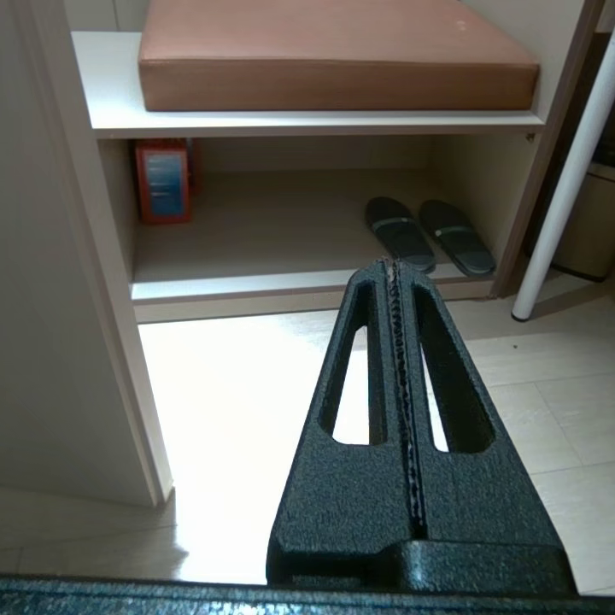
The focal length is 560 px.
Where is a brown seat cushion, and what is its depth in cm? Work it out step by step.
Pixel: (333, 51)
Opposite edges: (138, 55), (532, 55)
Span in the image = 532 - 138 = 394 px
Real span ~ 68.4 cm
Distance = focal length * real span / span in the image = 560 * 68.4 / 394 = 97.2 cm
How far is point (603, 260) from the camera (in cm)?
133.9
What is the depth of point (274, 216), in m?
1.321
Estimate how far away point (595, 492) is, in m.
0.943
